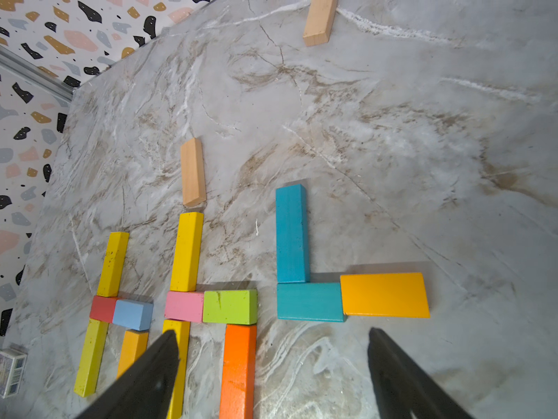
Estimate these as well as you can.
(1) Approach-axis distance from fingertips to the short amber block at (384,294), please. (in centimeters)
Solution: Roughly 7.2 cm.
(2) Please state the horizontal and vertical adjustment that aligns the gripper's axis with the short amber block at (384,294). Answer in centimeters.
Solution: 8.4 cm to the right, then 4.8 cm down.
